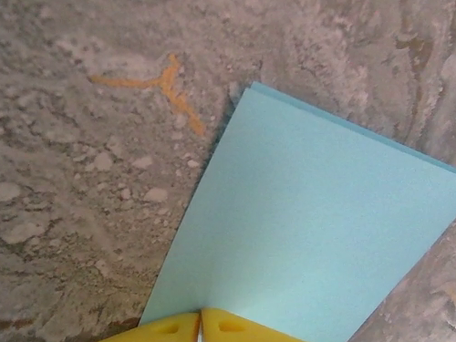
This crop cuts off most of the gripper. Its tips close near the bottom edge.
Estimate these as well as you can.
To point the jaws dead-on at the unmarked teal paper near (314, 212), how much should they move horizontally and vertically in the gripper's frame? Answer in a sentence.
To center the unmarked teal paper near (314, 212) on the tool axis, the gripper moves 2.8 centimetres right and 3.1 centimetres up.
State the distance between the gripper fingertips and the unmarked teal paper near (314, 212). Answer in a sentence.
The gap between the jaw tips and the unmarked teal paper near (314, 212) is about 4.2 centimetres.
